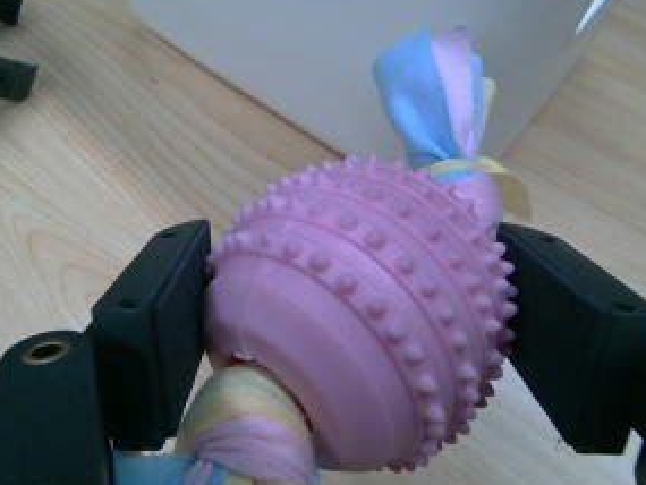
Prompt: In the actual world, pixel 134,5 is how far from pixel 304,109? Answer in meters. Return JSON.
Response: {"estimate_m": 0.129}

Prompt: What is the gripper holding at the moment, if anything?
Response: A pink studded ball toy

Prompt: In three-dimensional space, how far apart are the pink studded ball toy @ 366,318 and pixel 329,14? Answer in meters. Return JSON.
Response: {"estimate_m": 0.154}

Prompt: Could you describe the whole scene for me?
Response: Two black gripper jaws are on either side of a pink ball covered in rows of small bumps, with knotted pastel fabric coming out of both ends. Below it is a light wood-grain surface, and a smooth white object stands behind it. Part of something black is also visible in the top left corner.

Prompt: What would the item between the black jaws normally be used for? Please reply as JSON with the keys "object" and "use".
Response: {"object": "bumpy ball with knotted fabric ends", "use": "playing, most likely as a dog's chew or tug toy"}

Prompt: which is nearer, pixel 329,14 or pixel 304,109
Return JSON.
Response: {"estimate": "pixel 329,14"}

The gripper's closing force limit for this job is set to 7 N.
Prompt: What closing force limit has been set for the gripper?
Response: The gripper's closing force limit is set to 7 N.

